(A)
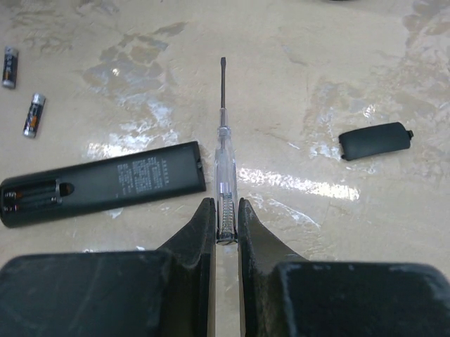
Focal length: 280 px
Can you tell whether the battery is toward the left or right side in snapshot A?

left

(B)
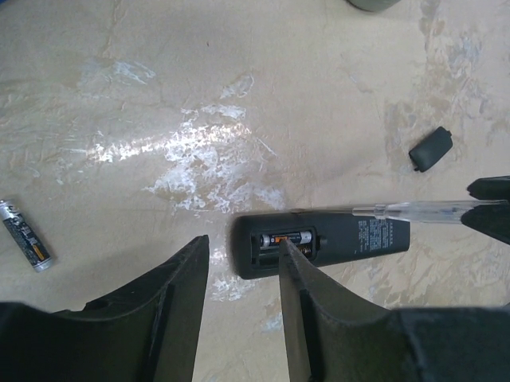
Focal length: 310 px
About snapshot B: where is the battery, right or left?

left

